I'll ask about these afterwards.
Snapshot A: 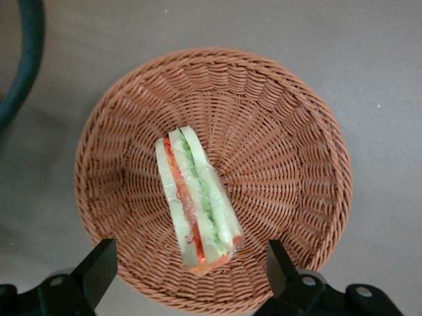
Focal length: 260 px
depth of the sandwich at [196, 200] 22.4 centimetres
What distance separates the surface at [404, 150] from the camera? 30.0 centimetres
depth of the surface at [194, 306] 29.5 centimetres
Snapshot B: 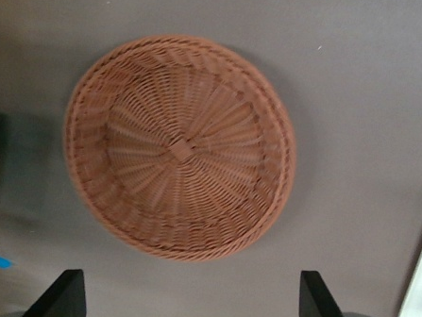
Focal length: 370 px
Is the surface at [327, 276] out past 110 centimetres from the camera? no
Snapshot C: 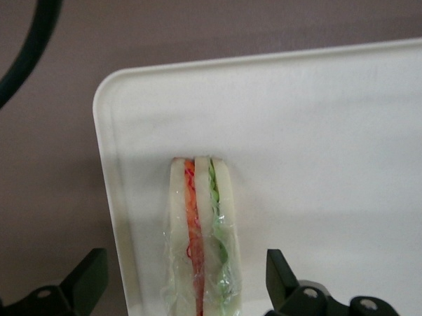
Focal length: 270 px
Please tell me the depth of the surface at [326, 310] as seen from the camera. 9.6 centimetres
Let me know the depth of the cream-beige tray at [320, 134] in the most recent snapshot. 22.8 centimetres
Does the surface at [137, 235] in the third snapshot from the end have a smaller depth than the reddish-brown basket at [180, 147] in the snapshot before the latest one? yes
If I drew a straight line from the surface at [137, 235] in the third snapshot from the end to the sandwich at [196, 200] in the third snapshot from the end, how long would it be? 14.0 centimetres
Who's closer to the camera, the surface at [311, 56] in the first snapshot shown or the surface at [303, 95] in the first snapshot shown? the surface at [303, 95] in the first snapshot shown
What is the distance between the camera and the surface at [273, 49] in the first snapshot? 29.1 centimetres
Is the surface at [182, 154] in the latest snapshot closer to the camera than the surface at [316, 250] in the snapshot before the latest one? yes
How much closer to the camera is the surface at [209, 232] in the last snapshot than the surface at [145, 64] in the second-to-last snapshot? 25.8 centimetres
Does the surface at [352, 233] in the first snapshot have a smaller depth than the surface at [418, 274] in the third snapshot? no
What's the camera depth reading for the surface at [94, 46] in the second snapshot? 48.4 centimetres
